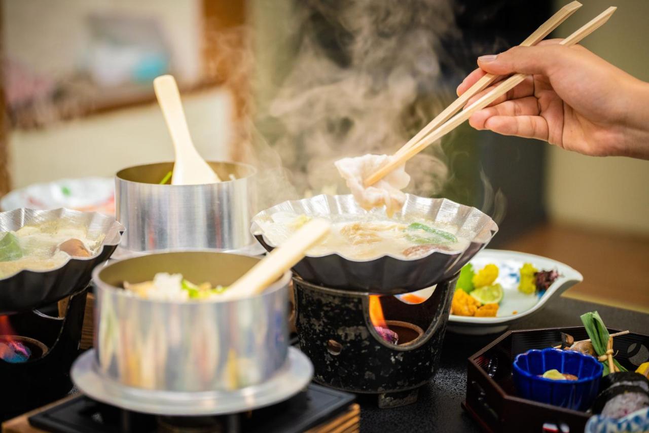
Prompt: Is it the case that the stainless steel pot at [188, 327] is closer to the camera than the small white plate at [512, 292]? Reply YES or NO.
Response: YES.

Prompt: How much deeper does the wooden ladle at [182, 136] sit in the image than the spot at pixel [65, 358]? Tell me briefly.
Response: Around 0.180 meters, I think.

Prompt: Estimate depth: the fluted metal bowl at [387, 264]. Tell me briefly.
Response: About 0.752 meters.

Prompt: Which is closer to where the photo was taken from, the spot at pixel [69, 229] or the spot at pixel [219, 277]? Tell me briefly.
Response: The spot at pixel [219, 277] sits closer.

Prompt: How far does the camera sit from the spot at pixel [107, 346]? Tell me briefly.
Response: The spot at pixel [107, 346] sits about 0.661 meters away.

